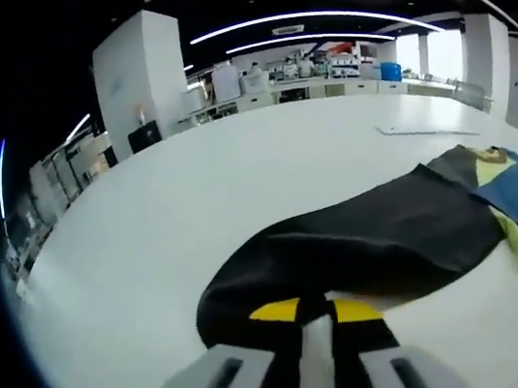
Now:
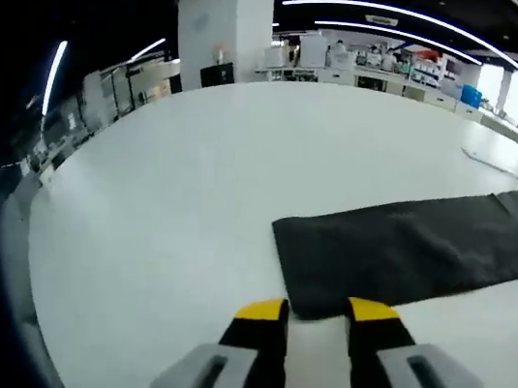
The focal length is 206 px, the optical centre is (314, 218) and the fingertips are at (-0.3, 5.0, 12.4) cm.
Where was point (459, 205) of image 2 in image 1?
[369, 201]
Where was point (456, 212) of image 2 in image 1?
[365, 214]
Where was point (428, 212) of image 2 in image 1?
[330, 221]
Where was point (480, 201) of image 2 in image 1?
[403, 183]
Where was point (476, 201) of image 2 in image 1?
[397, 185]
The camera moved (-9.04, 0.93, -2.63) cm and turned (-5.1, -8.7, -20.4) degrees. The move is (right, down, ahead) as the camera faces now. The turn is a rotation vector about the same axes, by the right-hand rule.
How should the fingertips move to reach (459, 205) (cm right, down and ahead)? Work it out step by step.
Same point in image 1: (369, 201)
Lens distortion: too large to triangulate
Depth by eye ≈ 20.5 cm
Right of the camera ≈ 17.5 cm
Down from the camera ≈ -1.6 cm
From the fingertips = (right, down, depth) - fingertips = (17.5, -1.6, 20.5) - (-0.3, 5.0, 12.4) = (17.8, -6.6, 8.1) cm
Would closing now pinch that exact spot? no
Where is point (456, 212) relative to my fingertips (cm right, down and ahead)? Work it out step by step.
Same point in image 1: (365, 214)
Lens distortion: too large to triangulate
Depth by eye ≈ 19.5 cm
Right of the camera ≈ 16.2 cm
Down from the camera ≈ -0.7 cm
From the fingertips = (right, down, depth) - fingertips = (16.2, -0.7, 19.5) - (-0.3, 5.0, 12.4) = (16.5, -5.7, 7.1) cm
Would closing now pinch that exact spot? no
